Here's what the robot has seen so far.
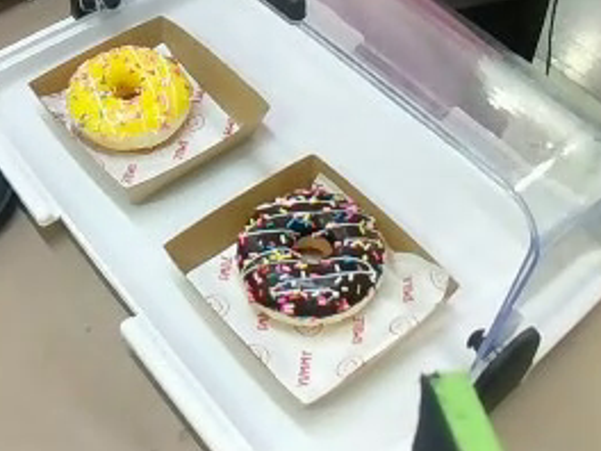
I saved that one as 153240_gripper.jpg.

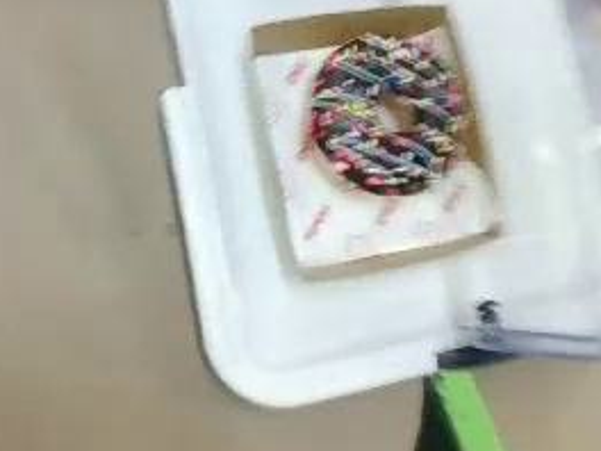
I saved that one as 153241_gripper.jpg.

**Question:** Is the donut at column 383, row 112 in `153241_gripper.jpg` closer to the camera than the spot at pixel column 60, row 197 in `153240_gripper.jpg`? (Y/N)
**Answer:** Y

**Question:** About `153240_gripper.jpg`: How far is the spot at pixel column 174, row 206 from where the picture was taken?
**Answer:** 21.6 in

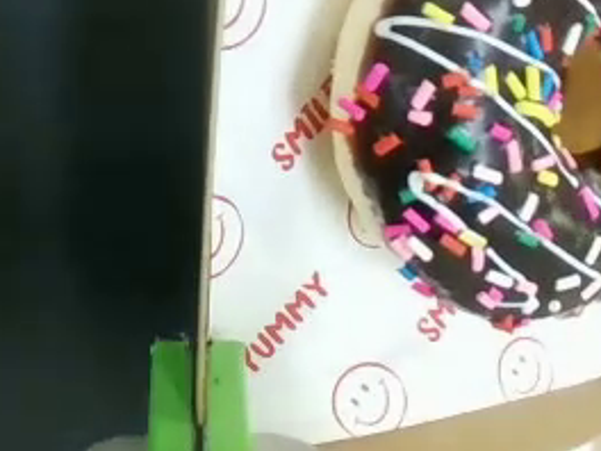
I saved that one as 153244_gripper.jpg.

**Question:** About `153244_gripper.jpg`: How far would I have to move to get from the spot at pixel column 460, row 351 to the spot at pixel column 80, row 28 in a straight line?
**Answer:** 4.1 in

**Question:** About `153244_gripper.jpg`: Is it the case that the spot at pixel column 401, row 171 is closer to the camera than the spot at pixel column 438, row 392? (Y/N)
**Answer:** Y

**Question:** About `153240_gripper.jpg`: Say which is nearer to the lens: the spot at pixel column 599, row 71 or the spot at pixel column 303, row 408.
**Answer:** The spot at pixel column 303, row 408

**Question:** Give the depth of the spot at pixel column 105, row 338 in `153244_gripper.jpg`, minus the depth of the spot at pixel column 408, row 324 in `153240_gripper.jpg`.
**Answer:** -11.0 in

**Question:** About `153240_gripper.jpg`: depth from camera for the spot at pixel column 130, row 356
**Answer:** 19.3 in

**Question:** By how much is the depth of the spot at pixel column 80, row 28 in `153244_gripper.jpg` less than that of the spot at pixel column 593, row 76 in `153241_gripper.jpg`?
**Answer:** 11.3 in

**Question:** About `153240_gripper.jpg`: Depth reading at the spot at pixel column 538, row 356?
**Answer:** 18.4 in

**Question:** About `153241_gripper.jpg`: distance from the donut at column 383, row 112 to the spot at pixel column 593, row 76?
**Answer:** 5.1 in

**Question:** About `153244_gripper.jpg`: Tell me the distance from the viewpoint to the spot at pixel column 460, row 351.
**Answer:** 6.9 in

